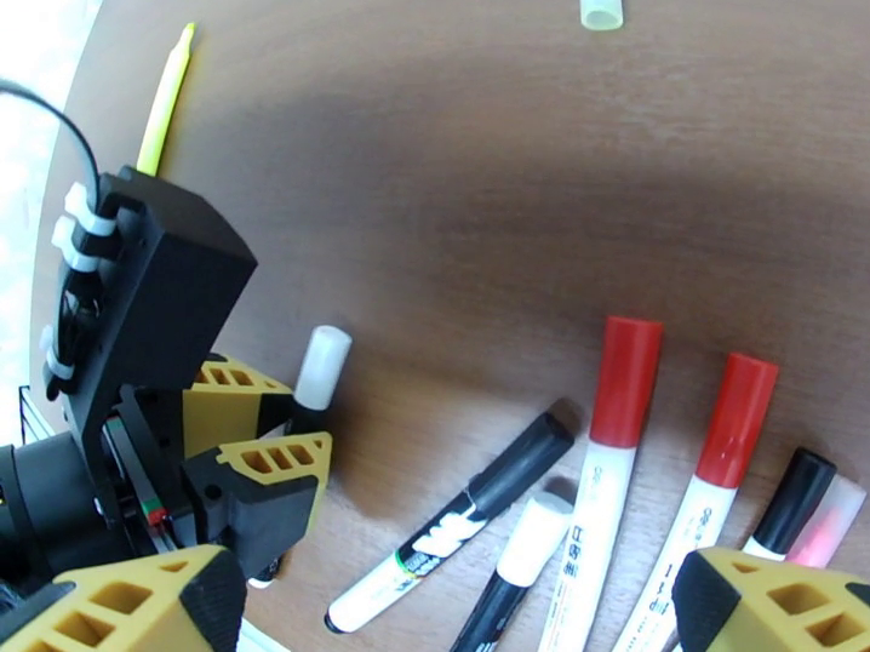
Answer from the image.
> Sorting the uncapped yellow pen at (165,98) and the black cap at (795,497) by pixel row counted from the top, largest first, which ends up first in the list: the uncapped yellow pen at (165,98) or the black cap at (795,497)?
the black cap
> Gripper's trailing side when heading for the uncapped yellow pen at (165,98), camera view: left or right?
right
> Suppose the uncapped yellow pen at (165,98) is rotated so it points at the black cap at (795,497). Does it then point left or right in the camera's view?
right
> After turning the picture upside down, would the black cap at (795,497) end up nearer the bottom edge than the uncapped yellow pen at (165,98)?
no
